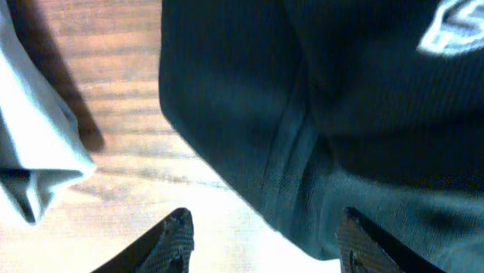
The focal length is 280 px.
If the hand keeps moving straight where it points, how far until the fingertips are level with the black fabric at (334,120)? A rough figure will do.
48 mm
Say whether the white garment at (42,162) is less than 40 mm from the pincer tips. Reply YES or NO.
NO
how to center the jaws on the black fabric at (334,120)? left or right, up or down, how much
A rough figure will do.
right: 34 mm, then up: 16 mm
